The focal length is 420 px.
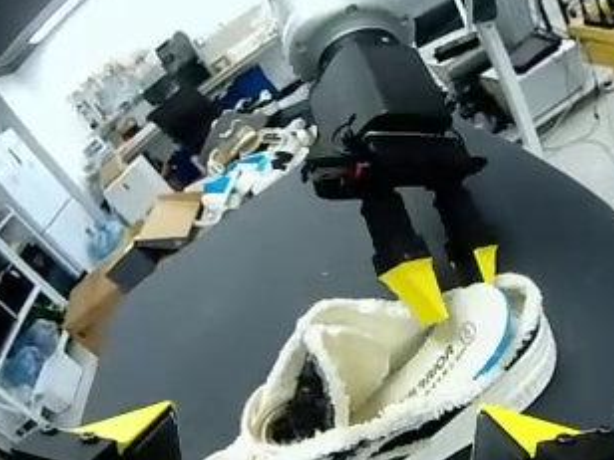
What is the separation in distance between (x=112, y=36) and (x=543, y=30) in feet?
14.302

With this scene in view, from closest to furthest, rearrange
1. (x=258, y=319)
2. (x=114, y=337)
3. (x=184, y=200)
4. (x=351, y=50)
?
(x=351, y=50)
(x=258, y=319)
(x=114, y=337)
(x=184, y=200)

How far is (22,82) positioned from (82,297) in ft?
13.272

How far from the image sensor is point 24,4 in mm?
3380

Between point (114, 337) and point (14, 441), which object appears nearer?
point (114, 337)

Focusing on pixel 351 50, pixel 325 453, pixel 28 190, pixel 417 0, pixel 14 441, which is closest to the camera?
pixel 325 453

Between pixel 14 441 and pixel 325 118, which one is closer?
pixel 325 118

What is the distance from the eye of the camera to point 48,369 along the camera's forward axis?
8.381 feet

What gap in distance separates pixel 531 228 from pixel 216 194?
1.295 m

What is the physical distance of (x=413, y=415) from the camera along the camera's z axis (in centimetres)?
17.8

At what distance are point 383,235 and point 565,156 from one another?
1574mm

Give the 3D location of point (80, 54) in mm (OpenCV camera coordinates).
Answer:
(-2649, -2089, 4123)

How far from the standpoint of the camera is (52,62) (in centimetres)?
408.8

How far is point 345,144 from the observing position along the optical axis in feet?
0.786

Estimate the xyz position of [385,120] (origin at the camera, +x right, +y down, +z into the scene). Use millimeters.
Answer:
(45, -64, 234)

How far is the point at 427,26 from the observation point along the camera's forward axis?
1.167 m

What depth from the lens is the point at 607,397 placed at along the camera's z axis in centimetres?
17.9

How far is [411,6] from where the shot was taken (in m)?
1.306

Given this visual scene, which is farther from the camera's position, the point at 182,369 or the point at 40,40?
the point at 40,40

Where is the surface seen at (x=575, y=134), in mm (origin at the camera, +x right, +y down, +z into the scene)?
(1120, -428, 1491)

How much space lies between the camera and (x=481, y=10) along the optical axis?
3.835ft

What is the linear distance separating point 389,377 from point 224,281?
35.7 centimetres

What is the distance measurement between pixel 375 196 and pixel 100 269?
1849mm
